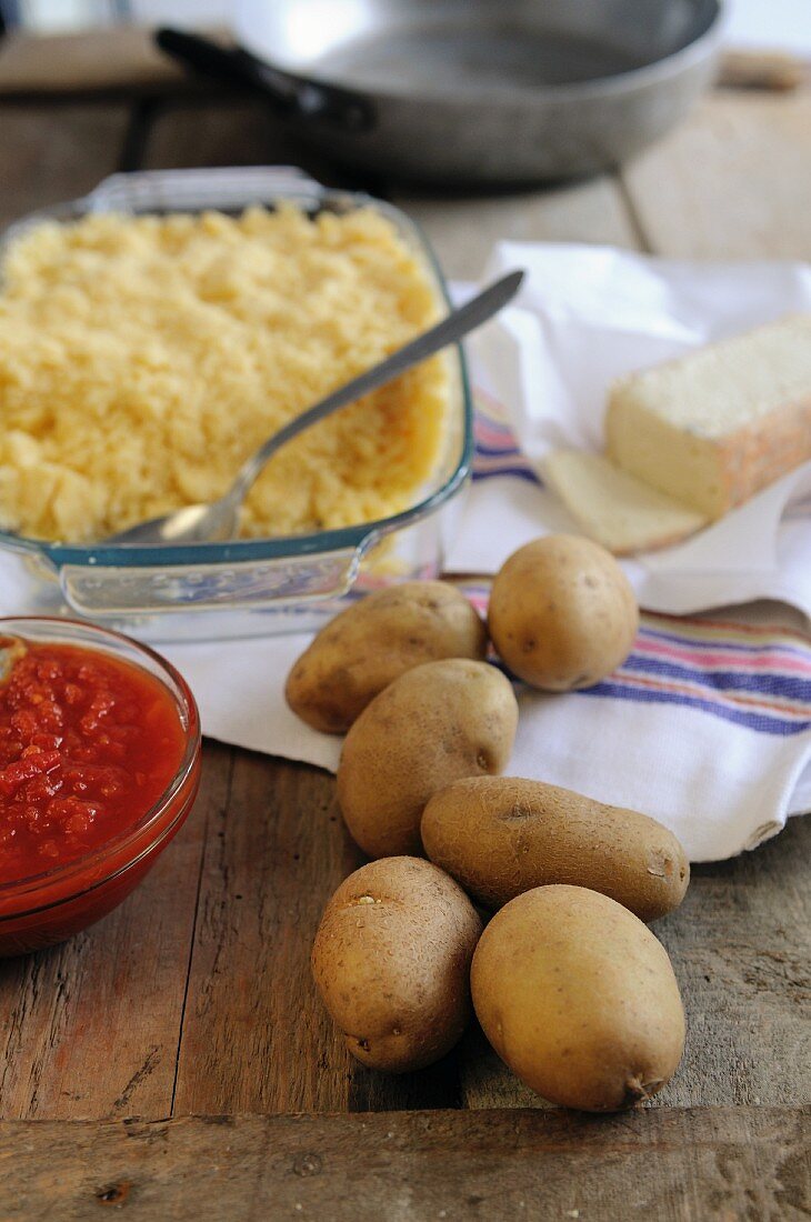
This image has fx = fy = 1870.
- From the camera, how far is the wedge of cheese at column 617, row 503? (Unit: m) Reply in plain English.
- By my estimate, the wedge of cheese at column 617, row 503 is 0.843 metres from the camera.
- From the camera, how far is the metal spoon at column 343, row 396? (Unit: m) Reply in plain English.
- By my estimate, the metal spoon at column 343, row 396 is 0.794 metres from the camera.
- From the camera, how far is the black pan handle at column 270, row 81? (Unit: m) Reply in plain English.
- By my estimate, the black pan handle at column 270, row 81 is 1.041 metres from the camera.
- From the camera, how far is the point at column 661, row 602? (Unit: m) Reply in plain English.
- By my estimate, the point at column 661, row 602 is 0.801 metres from the camera.
